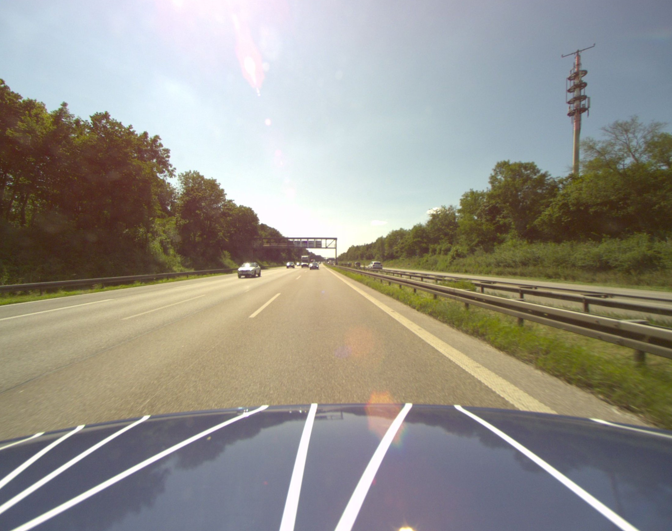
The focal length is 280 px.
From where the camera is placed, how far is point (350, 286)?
17.7 meters

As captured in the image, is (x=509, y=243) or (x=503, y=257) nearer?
(x=503, y=257)

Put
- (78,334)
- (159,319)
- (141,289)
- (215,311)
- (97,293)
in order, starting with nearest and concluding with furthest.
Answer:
(78,334), (159,319), (215,311), (97,293), (141,289)

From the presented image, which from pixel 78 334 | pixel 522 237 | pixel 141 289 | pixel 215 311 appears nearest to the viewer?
pixel 78 334

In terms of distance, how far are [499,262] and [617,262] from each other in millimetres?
16706

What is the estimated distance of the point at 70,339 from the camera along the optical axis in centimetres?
603

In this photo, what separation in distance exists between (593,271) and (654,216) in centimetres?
663

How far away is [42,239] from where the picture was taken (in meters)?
18.9

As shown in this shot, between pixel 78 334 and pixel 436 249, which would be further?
pixel 436 249

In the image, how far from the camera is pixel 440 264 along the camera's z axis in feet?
201

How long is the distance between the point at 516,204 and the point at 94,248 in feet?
181

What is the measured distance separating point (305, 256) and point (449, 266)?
38196mm

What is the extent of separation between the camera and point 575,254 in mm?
30267

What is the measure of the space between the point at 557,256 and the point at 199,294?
36380 millimetres

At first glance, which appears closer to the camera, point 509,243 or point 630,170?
point 630,170

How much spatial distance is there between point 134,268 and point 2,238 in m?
9.30

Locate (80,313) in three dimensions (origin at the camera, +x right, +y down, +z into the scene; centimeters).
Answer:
(-928, 175, 936)

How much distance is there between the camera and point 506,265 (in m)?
40.7

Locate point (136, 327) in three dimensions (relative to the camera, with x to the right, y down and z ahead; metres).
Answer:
(-5.39, 1.67, 7.06)

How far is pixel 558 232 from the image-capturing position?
42.7 metres

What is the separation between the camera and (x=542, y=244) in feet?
125

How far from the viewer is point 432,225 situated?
81697 mm

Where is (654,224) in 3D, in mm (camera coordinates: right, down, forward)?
(28886, -3747, 28052)
